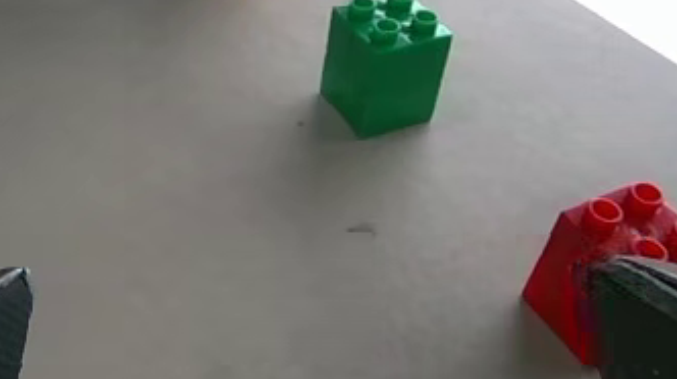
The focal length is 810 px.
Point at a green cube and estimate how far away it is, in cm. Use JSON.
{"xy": [388, 43], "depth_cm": 26.4}
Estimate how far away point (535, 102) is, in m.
0.30
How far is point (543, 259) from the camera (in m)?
0.22
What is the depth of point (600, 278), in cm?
9.4
